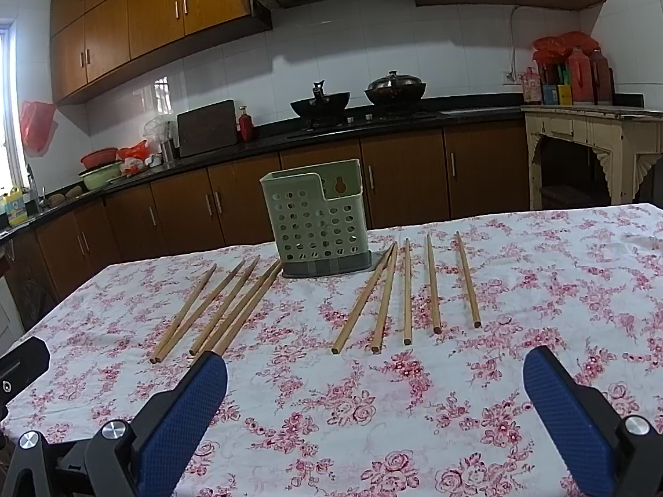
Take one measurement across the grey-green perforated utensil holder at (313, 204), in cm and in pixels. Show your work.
Real size ≈ 12.5 cm
Edge pixels: (272, 227), (364, 213)
Size in pixels = √((364 − 272)² + (227 − 213)²) = 93 px
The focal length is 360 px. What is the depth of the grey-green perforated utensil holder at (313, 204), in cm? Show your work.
Distance from the camera = focal length × real size / size in pixels = 360 × 12.5 / 93 = 48.4 cm
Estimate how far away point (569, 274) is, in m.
0.391
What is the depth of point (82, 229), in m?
1.408
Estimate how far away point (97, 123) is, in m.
1.964
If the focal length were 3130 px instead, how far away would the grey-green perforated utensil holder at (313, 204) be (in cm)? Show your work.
Distance from the camera = focal length × real size / size in pixels = 3130 × 12.5 / 93 = 420.7 cm
